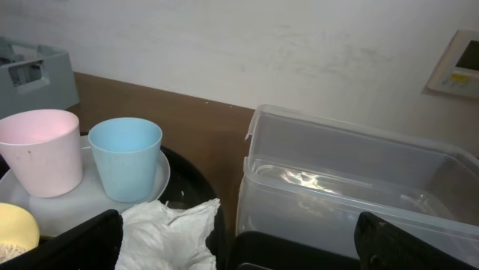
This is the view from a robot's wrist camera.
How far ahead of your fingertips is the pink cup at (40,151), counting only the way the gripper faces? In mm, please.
about 137 mm
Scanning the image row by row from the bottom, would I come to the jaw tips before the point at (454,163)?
yes
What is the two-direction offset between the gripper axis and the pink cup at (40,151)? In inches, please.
left: 7.7 in, down: 1.7 in
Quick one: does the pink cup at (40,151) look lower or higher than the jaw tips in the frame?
higher
